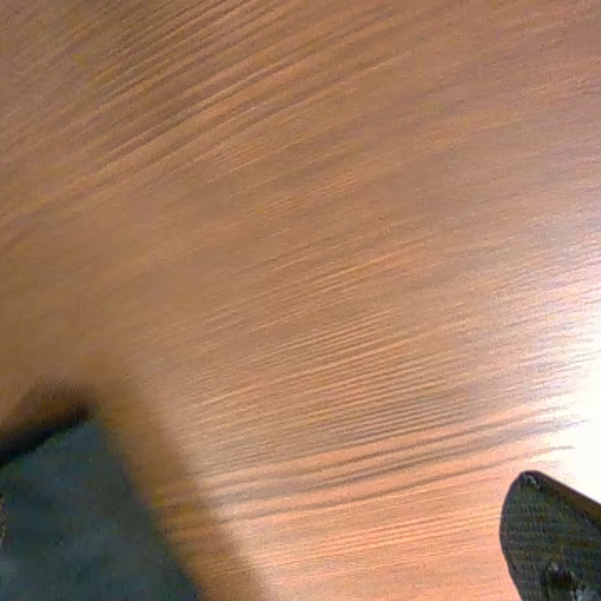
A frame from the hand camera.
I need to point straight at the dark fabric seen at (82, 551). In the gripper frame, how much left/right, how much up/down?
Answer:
9.5 cm to the left, 18.5 cm down
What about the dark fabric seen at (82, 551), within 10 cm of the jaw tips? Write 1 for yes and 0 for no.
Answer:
0
